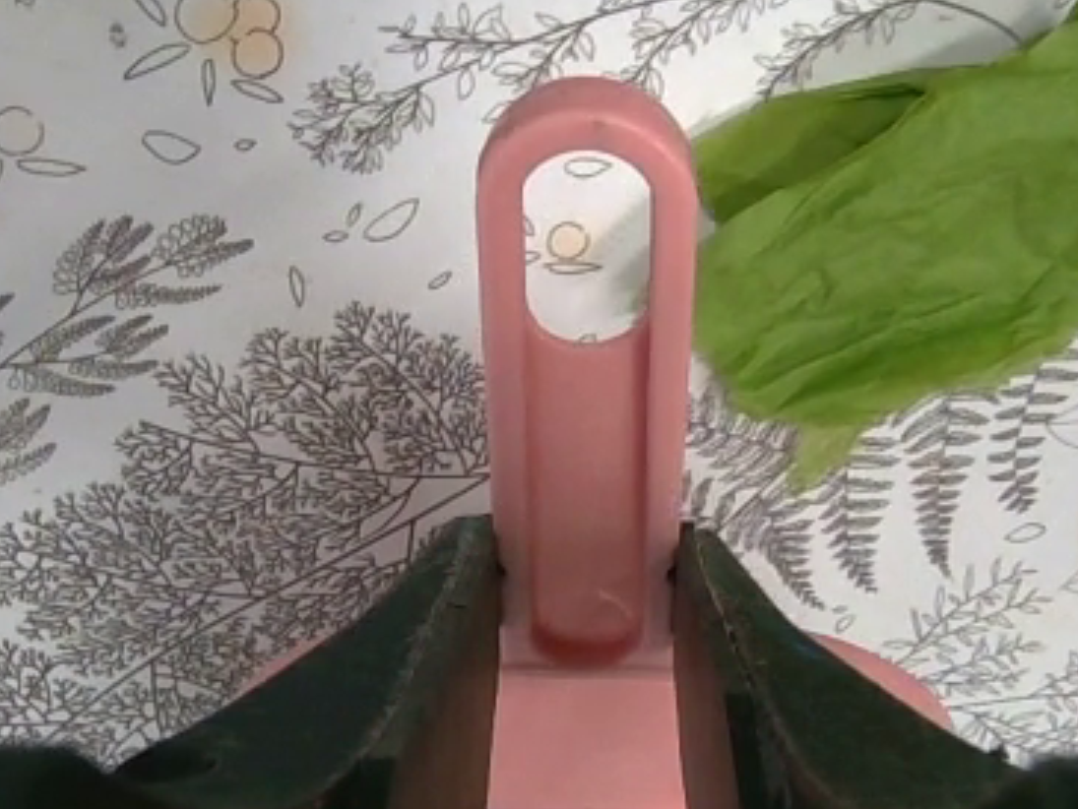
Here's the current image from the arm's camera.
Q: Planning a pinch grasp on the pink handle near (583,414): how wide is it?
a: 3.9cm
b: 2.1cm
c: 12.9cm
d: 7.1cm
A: b: 2.1cm
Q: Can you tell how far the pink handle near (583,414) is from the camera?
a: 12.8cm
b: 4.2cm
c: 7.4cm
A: a: 12.8cm
